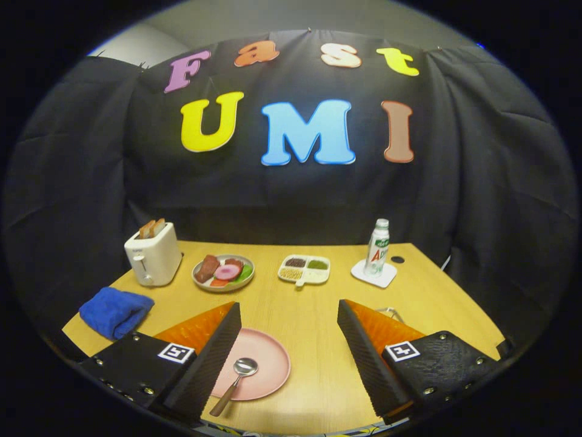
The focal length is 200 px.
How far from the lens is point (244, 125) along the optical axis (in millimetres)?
623

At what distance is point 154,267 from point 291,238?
1.677 feet

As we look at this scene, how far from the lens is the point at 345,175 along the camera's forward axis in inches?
26.49

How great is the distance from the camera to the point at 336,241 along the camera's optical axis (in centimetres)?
76.0

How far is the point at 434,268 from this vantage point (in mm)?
543

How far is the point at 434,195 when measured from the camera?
64.6 centimetres

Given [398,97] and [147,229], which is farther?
[398,97]

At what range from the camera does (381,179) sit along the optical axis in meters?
0.670

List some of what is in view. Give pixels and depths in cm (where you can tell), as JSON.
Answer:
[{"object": "pink plate", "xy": [269, 363], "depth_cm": 25.3}, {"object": "folded blue towel", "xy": [114, 312]}, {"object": "small white divided tray", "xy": [305, 270], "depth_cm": 58.4}, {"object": "bottle", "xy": [378, 248], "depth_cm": 51.9}, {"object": "white toaster", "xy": [153, 258], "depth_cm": 42.6}, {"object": "spoon", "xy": [236, 379]}]

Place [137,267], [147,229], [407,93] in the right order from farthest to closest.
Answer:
[407,93] > [147,229] > [137,267]

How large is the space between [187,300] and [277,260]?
13.89 inches

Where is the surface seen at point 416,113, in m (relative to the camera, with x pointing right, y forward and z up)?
(0.515, 0.561, 0.505)

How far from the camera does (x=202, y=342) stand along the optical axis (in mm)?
75

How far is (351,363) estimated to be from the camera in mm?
250

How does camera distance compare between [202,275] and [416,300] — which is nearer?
[416,300]

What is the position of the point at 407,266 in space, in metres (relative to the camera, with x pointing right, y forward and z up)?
(0.418, 0.590, -0.193)

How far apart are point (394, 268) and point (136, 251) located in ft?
2.582

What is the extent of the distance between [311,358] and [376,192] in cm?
65.5
